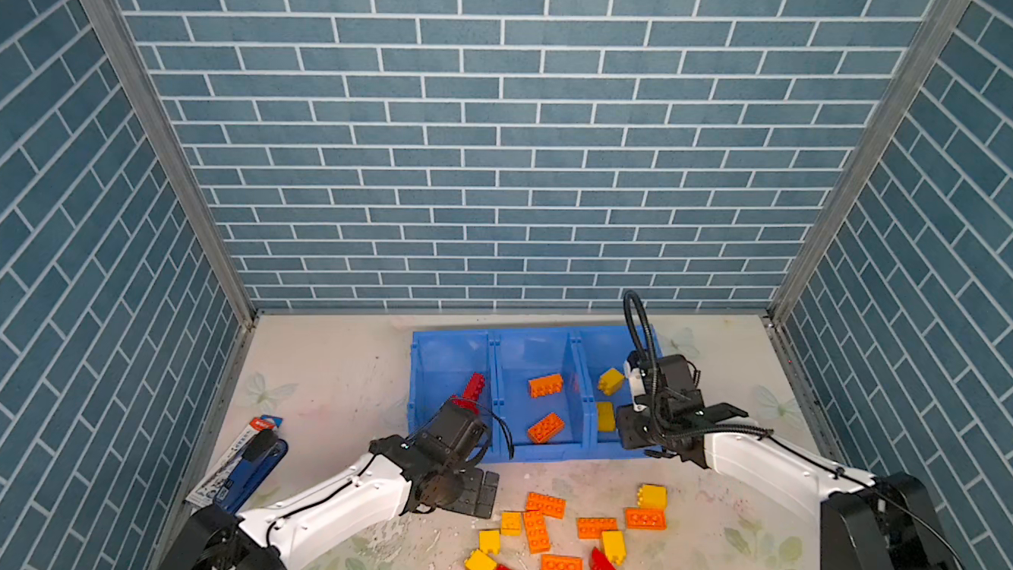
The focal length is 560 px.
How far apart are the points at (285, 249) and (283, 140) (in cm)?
24.7
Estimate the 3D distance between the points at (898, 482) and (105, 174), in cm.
105.9
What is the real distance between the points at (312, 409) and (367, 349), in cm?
17.6
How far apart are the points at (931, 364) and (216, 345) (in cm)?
129.0
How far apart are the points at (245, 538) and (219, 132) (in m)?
0.774
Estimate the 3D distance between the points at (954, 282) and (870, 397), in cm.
25.6
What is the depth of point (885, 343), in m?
0.952
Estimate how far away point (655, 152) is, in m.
0.988
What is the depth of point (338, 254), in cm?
116.8
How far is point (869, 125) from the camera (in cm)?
94.4
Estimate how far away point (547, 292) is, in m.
1.247
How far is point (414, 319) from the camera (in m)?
1.240
